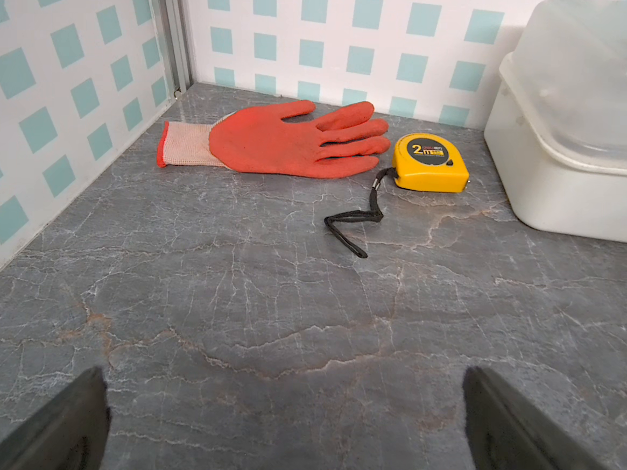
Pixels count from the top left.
[request] Does the direction the gripper faces take it within 2 cm of the orange glove @ <284, 140>?
A) Yes
B) No
[reply] B
[request] How far are you from the yellow tape measure @ <429, 163>? Measure from the fingertips.
A) 47.3 cm
B) 26.0 cm
C) 14.3 cm
D) 7.9 cm
[reply] B
[request] How far past the fingertips, in the pointing direction, is the orange glove @ <284, 140>?
A) 27.2 cm
B) 51.6 cm
[reply] A
